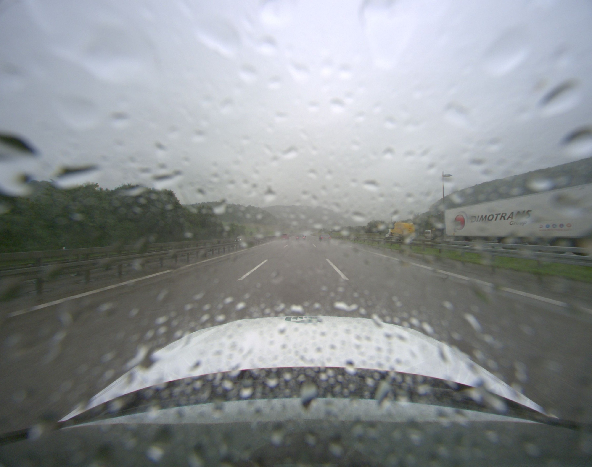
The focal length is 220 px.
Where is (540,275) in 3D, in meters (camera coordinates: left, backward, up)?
(-8.18, -7.52, -1.44)

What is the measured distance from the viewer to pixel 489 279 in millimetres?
6833

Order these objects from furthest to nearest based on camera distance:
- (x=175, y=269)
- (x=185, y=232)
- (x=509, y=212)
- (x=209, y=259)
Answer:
(x=185, y=232) → (x=509, y=212) → (x=209, y=259) → (x=175, y=269)

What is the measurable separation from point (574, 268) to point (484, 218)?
39.3 feet

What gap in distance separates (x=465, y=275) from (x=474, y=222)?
16.6m

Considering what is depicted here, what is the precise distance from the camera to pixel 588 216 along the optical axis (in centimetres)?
1209

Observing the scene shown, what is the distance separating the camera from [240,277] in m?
7.84

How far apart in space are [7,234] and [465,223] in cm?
4668

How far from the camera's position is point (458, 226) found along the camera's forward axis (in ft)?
73.9

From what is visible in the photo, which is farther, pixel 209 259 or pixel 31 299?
pixel 209 259

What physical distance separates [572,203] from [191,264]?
71.5ft

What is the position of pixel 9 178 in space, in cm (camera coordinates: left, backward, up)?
(3527, -2683, 644)

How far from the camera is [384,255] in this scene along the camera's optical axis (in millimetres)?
14807

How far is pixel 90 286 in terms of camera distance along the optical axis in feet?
22.4

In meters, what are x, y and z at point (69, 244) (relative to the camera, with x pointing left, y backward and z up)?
(29.56, -28.39, -1.51)

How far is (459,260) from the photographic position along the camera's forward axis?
11539 mm

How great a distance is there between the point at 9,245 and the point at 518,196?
46.5 m

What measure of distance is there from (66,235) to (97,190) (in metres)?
8.96

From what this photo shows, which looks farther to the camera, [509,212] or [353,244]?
[353,244]

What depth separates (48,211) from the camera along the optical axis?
27.2 meters

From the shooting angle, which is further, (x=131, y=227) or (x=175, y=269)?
(x=131, y=227)

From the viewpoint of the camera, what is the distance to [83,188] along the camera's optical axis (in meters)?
31.5

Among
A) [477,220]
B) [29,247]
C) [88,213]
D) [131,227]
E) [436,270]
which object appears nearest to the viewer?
[436,270]
